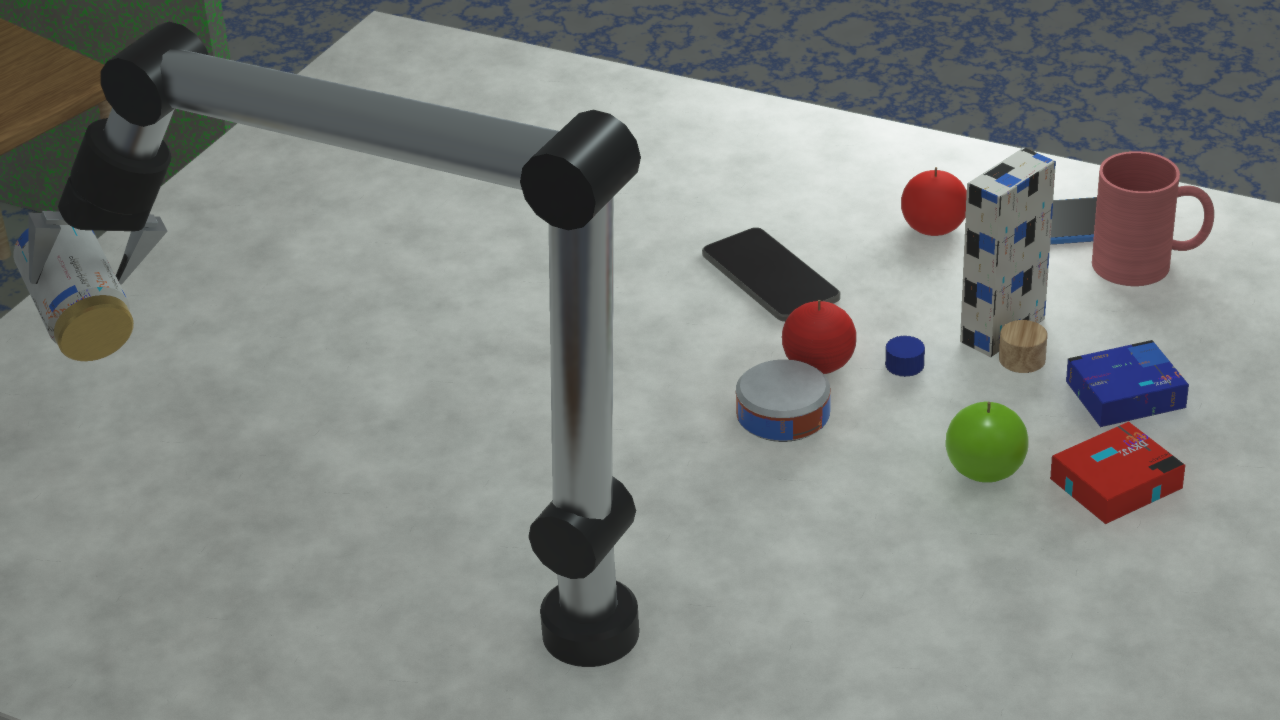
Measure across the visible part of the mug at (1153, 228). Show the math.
Real size ~ 12.4 cm
Opposite edges: (1149, 284), (1159, 156)
Size in the image = sqrt((1159 - 1149)**2 + (284 - 156)**2) = 128 px
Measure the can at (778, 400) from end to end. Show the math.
Real size ~ 8.3 cm
Opposite edges: (736, 400), (829, 400)
Size in the image = 829 - 736 = 93 px
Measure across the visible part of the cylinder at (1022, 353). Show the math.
Real size ~ 4.9 cm
Opposite edges: (1021, 372), (1024, 320)
Size in the image = sqrt((1024 - 1021)**2 + (372 - 320)**2) = 52 px
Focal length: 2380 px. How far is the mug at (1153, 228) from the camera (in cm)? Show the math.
Depth = focal length * real size / size in the image = 2380 * 12.4 / 128 = 230.6 cm
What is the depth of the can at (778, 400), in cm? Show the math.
Depth = focal length * real size / size in the image = 2380 * 8.3 / 93 = 212.4 cm
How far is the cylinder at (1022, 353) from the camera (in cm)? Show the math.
Depth = focal length * real size / size in the image = 2380 * 4.9 / 52 = 224.3 cm
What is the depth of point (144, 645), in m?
1.951
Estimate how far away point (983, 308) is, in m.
2.195
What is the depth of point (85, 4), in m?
3.664
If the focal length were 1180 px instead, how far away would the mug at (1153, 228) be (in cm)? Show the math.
Depth = focal length * real size / size in the image = 1180 * 12.4 / 128 = 114.3 cm
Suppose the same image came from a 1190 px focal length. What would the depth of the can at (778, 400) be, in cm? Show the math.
Depth = focal length * real size / size in the image = 1190 * 8.3 / 93 = 106.2 cm
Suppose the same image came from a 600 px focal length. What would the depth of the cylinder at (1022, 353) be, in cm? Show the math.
Depth = focal length * real size / size in the image = 600 * 4.9 / 52 = 56.5 cm
